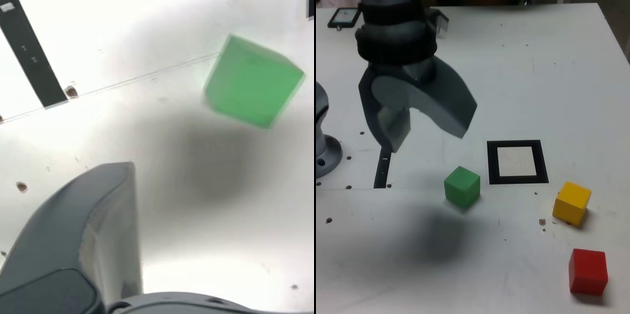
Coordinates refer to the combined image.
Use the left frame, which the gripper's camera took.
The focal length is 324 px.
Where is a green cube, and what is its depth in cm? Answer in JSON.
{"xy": [253, 81], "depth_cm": 18.9}
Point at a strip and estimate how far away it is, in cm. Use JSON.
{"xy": [26, 51], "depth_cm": 21.8}
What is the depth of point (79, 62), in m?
0.22
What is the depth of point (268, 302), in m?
0.40
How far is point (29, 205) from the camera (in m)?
0.31
